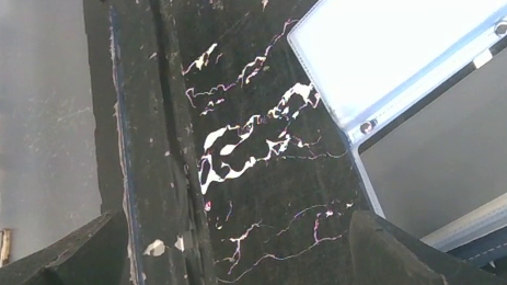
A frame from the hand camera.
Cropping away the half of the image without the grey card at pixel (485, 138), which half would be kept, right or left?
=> Right
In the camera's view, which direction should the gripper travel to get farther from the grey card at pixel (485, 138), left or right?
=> Left
